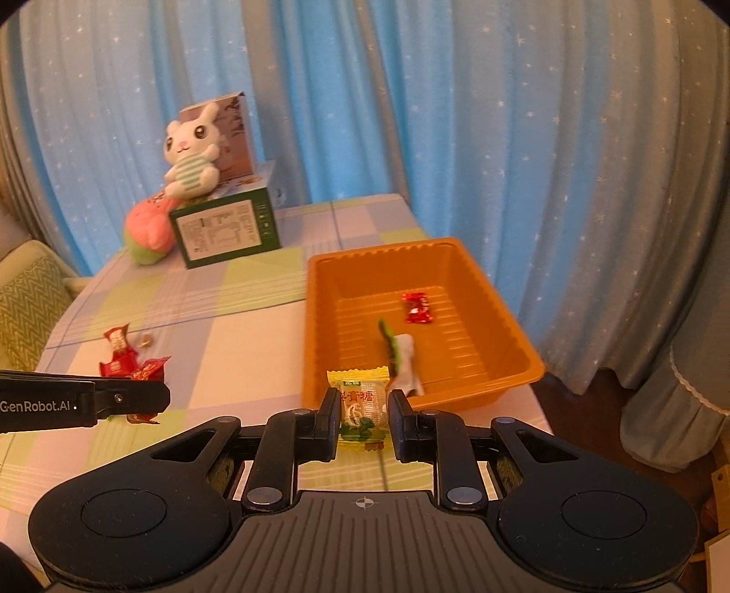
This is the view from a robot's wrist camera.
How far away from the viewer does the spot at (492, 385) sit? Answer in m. That's 0.271 meters.
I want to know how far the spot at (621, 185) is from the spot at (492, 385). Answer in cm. My estimate is 84.8 centimeters.
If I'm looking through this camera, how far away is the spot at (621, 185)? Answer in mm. Estimated at 697 millimeters.
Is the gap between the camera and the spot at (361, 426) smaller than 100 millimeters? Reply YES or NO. NO
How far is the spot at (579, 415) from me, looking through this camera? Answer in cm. Close to 108.4 centimeters.
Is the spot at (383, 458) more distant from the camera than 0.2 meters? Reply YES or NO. YES
